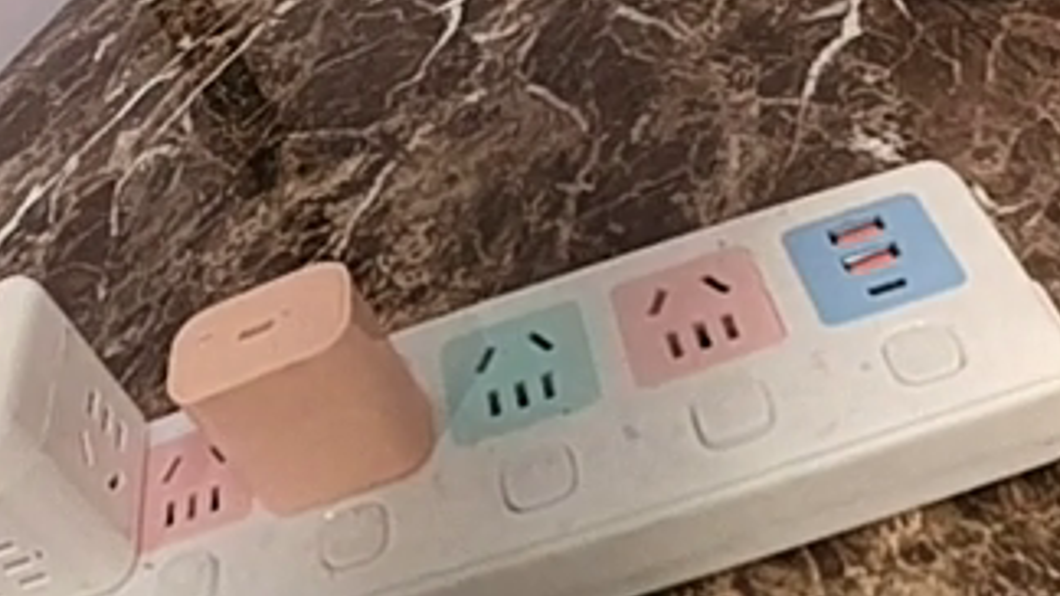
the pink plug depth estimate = 21.3 centimetres.
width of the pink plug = 4.2 centimetres.
